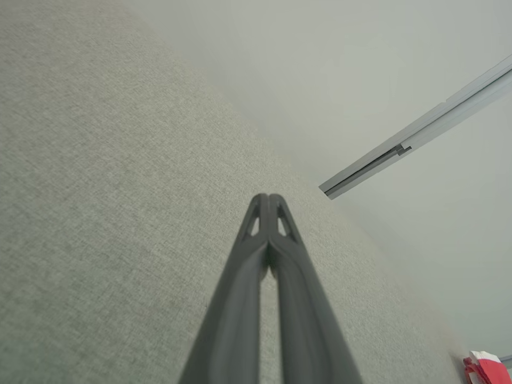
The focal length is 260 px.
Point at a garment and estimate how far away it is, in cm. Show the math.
Pixel: (486, 367)
Endpoints: (464, 367), (505, 367)
Size in pixels = 505 - 464 = 41 px
Physical size: about 6.9 cm
Depth = focal length * physical size / size in pixels = 260 * 6.9 / 41 = 43.8 cm
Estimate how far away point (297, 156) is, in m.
0.735
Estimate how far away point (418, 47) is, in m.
0.553
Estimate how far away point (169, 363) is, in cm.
14.0
